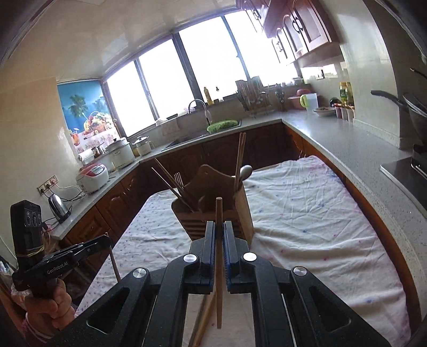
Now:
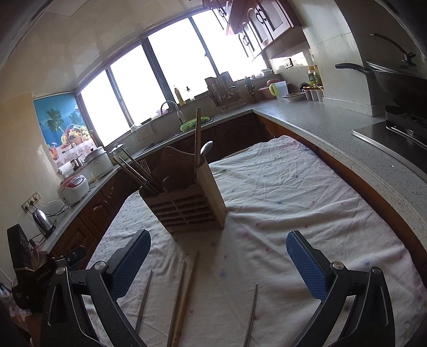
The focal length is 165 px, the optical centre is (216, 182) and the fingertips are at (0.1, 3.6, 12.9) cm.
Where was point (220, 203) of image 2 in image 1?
[249, 225]
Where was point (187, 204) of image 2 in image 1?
[220, 225]
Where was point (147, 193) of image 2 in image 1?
[180, 209]
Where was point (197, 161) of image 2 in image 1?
[236, 186]
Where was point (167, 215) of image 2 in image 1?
[197, 231]
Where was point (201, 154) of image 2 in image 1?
[240, 178]
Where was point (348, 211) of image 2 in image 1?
[363, 250]
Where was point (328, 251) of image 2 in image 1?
[340, 285]
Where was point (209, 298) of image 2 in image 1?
[231, 314]
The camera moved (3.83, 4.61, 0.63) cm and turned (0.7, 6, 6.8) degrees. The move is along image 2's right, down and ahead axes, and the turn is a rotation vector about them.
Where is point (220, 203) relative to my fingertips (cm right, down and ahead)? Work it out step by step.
Match in image 1: (249, 225)
Lens distortion: too large to triangulate
Depth ≈ 33.2 cm
Right of the camera = (x − centre x) × depth / focal length = (220 − 216) × 33.2 / 165 = 0.8 cm
Down from the camera = (y − centre y) × depth / focal length = (203 − 182) × 33.2 / 165 = 4.2 cm
From the fingertips = (right, down, depth) − fingertips = (0.8, 4.2, 33.2) − (0.1, 3.6, 12.9) = (0.7, 0.6, 20.3) cm
If I closed now, would that point be between the fingertips? no
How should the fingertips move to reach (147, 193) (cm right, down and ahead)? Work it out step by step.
Match in image 1: (180, 209)
Lens distortion: small
Corrected for the turn = (180, 209) rotated by (-0.7, -6, -6.8) degrees = (165, 217)
Shift in y = 217 − 193 = 24 px
Pixels from centre = 217 − 182 = 35 px
Depth = (focal length × move down − pixels from centre × move ahead) / shift = (165 × 4.61 − 35 × 0.63) / 24 = (760.65 − 22.05) / 24 = 738.6 / 24 = 30.8 cm
Right of the camera ≈ -13.8 cm
Down from the camera ≈ 2.3 cm
From the fingertips = (right, down, depth) − fingertips = (-13.8, 2.3, 30.8) − (0.1, 3.6, 12.9) = (-13.9, -1.3, 17.9) cm
If I closed now, would that point be between the fingertips? no
